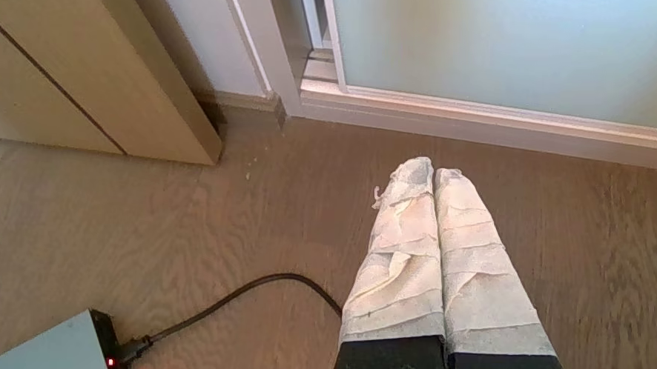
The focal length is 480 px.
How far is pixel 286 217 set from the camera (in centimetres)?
80.2

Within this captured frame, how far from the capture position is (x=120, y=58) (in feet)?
1.944

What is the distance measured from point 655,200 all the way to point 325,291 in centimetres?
56.1

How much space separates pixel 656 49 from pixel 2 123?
3.186 ft

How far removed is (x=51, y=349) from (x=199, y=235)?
0.822ft

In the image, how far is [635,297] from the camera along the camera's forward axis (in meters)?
0.673

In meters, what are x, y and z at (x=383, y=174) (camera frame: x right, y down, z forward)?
(0.094, -0.017, 0.805)

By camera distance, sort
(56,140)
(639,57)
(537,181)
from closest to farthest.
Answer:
1. (639,57)
2. (537,181)
3. (56,140)

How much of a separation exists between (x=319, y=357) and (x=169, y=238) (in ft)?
1.032

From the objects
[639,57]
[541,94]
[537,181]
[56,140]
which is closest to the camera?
[639,57]

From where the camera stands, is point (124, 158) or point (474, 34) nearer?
point (474, 34)

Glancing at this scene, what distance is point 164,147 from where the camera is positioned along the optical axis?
800 millimetres

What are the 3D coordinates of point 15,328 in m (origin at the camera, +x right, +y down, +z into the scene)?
(-0.474, 0.221, 0.781)

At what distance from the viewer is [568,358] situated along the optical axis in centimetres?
64.9

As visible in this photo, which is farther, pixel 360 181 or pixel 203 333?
pixel 360 181

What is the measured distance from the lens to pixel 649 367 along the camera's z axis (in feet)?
2.060

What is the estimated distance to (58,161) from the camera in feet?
2.962

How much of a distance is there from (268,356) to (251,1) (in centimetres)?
49.3

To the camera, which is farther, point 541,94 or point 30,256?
point 30,256

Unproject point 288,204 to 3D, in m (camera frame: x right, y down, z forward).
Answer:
(-0.063, 0.034, 0.811)

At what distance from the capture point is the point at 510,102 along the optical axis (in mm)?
737

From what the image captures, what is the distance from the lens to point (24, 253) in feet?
2.736

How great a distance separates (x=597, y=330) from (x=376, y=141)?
46.3cm
